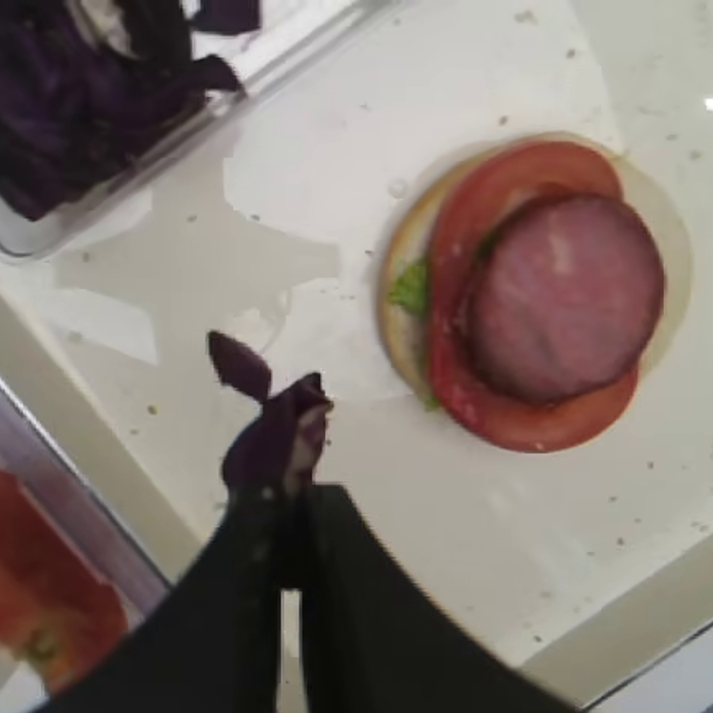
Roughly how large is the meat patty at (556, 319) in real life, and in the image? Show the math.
True span ≈ 6.1 cm
Opposite edges: (520, 399), (613, 200)
Span in pixels = √((613 − 520)² + (399 − 200)²) = 220 px
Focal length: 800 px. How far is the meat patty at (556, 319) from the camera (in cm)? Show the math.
Depth = focal length × true span / span in pixels = 800 × 6.1 / 220 = 22.2 cm
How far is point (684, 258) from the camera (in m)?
0.256
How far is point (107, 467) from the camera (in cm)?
25.2
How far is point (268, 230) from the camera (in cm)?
24.8
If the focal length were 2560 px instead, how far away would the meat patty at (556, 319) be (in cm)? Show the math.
Depth = focal length × true span / span in pixels = 2560 × 6.1 / 220 = 71.0 cm
